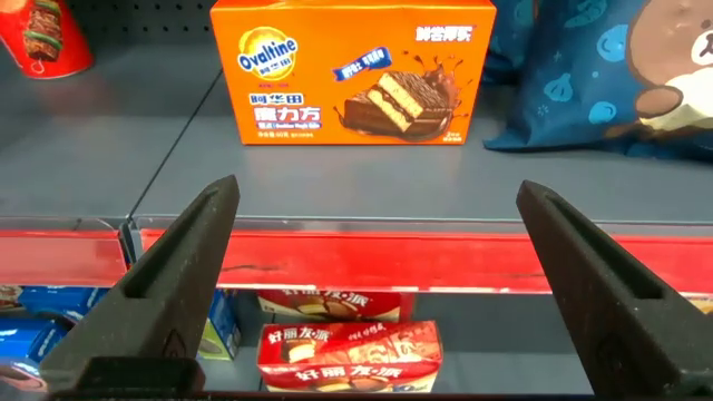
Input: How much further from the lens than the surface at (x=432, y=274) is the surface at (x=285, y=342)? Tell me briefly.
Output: Around 0.234 m deeper.
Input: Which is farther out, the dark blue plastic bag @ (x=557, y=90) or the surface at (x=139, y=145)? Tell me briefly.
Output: The more distant is the surface at (x=139, y=145).
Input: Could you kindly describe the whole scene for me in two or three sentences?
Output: Two dark gripper fingers reach toward grey shelving with a red front edge. On the upper shelf are an orange Ovaltine box, blue bags with a cartoon bear on one of them, and part of a red container. Red packages and some blue ones sit on the shelf below.
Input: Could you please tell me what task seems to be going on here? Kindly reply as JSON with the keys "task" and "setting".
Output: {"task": "probably picking up or placing packaged snacks with a gripper", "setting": "store-style shelves"}
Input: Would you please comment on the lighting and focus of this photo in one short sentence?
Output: The upper shelf is evenly lit and fairly clear, while the area underneath is darker.
